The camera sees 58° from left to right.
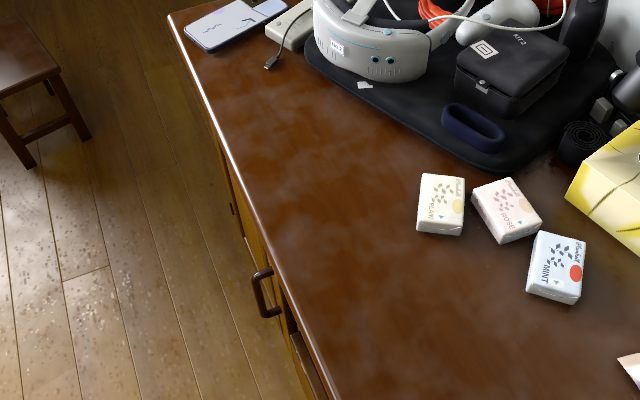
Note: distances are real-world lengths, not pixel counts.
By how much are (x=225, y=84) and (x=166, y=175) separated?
84.1 cm

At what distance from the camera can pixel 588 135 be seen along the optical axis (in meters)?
0.718

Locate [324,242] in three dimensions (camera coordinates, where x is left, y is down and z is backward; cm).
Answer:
(-0.5, 5.0, -67.9)

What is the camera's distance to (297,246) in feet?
2.221

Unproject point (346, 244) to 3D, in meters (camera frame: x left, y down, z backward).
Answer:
(-0.031, 0.052, -0.676)

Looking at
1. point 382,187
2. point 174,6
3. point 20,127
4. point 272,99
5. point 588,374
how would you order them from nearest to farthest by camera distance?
point 588,374 → point 382,187 → point 272,99 → point 20,127 → point 174,6

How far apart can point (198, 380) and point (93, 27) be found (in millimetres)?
1367

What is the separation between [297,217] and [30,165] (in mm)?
1244

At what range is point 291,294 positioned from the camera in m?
0.642

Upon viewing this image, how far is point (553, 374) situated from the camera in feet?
1.898

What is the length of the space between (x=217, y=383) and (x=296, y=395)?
0.177 metres

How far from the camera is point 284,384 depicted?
1.266 m

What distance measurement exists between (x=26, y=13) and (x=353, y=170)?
186.3 cm

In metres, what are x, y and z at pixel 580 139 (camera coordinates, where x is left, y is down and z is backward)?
(-0.321, -0.074, -0.710)

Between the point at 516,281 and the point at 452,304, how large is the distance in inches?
3.11

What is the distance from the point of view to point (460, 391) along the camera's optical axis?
0.572 metres

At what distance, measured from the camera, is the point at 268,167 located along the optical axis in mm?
749

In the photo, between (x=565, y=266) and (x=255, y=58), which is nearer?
(x=565, y=266)

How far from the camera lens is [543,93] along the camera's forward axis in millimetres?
756

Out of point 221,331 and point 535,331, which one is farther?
point 221,331

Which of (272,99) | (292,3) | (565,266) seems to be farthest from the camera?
(292,3)

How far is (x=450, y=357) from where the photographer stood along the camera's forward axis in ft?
1.943

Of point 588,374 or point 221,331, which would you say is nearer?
point 588,374
